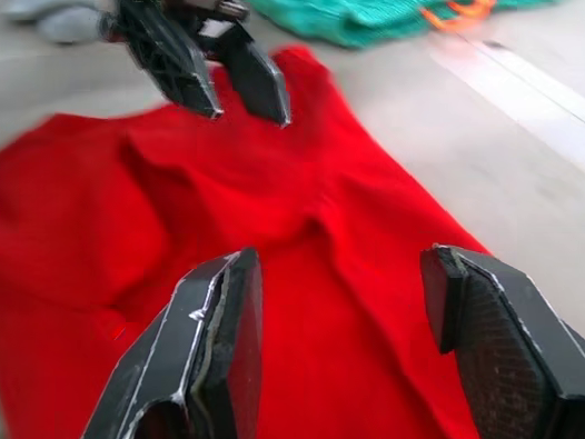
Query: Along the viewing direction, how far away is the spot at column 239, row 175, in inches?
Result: About 8.9 inches.
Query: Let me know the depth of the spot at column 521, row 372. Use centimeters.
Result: About 6.2 centimeters.
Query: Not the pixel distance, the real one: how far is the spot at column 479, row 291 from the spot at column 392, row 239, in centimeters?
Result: About 12.3 centimeters.
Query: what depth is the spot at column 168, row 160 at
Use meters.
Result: About 0.233 meters.
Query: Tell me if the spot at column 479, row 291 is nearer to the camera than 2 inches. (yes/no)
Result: No.
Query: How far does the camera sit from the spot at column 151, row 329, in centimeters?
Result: About 6.8 centimeters.
